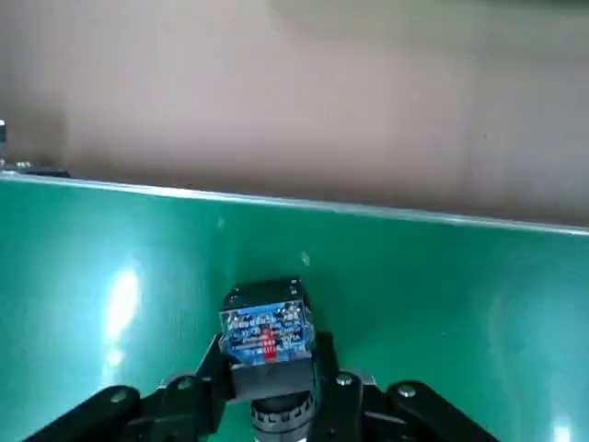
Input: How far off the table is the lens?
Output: about 6.2 in
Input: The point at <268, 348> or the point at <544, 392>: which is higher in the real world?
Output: the point at <268, 348>
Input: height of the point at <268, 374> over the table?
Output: about 1.2 in
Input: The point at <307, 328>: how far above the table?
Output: about 1.1 in
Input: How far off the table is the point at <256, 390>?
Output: about 1.2 in
